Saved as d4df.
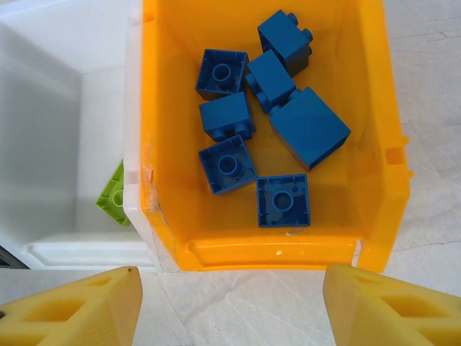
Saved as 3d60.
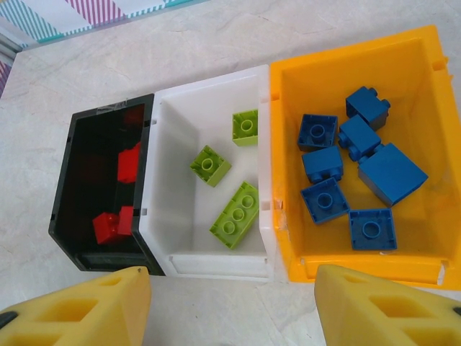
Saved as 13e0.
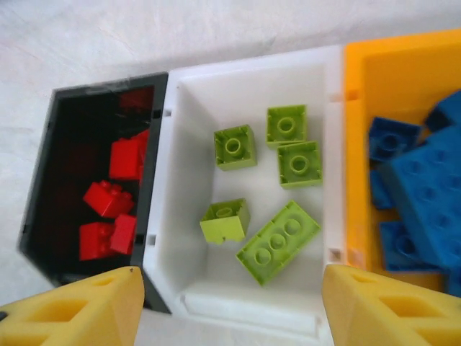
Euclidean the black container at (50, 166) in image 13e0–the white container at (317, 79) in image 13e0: 23cm
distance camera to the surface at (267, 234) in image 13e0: 23cm
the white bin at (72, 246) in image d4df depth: 19cm
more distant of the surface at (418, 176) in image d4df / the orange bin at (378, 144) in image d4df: the surface at (418, 176) in image d4df
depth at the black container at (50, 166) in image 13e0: 24cm
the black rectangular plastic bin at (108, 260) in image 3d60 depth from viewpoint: 30cm
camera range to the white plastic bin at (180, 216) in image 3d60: 29cm
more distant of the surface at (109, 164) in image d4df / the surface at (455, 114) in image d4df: the surface at (109, 164) in image d4df
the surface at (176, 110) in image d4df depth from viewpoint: 17cm
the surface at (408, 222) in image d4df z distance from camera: 18cm
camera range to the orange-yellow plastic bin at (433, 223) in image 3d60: 21cm
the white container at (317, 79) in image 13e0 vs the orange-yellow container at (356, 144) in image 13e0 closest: the orange-yellow container
